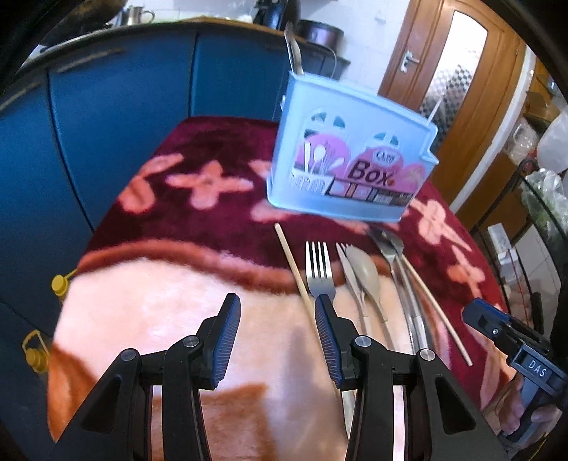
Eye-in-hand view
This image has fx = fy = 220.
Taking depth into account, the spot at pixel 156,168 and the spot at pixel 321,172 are 8.3 inches apart.
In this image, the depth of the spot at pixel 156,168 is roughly 9.7 inches.
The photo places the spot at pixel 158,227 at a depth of 7.0 inches.
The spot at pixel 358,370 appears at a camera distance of 2.4 inches.
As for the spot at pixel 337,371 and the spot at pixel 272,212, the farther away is the spot at pixel 272,212.
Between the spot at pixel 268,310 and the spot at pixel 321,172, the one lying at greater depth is the spot at pixel 321,172.
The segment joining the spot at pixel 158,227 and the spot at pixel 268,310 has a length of 4.8 inches.
